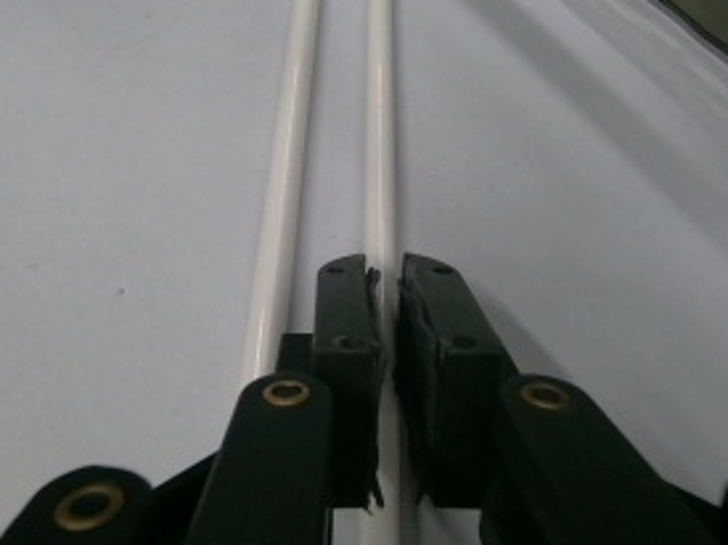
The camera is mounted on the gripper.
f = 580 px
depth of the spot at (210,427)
0.109 meters

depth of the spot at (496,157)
0.123 meters

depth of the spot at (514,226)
0.118 meters

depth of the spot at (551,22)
0.133 meters

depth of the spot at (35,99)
0.137 meters

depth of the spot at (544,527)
0.053 meters

